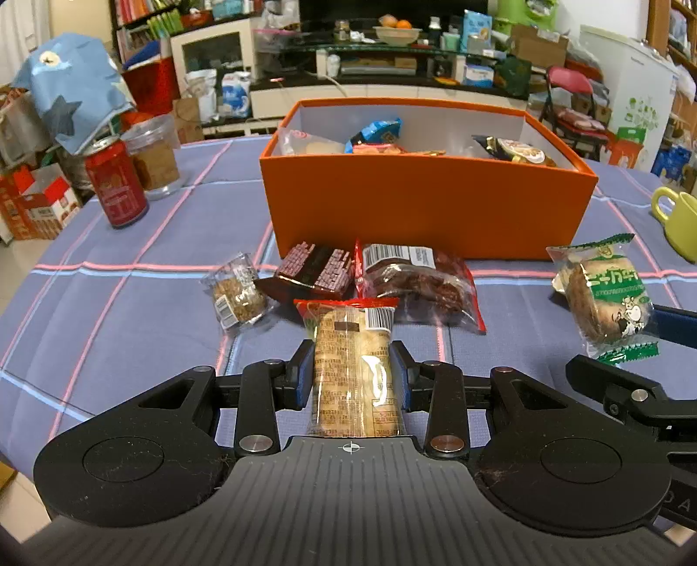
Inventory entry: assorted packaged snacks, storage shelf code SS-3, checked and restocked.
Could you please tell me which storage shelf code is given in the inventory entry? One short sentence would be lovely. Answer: The storage shelf code is SS-3.
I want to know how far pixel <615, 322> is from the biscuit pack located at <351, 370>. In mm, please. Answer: 132
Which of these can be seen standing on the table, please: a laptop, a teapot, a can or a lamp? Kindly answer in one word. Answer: Can
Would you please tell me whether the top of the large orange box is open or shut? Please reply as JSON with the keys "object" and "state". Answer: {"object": "orange box", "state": "open"}
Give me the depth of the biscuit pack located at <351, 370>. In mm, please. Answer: 136
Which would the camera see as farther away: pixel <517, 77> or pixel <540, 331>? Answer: pixel <517, 77>
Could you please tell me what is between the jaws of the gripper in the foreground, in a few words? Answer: A clear-wrapped snack pack
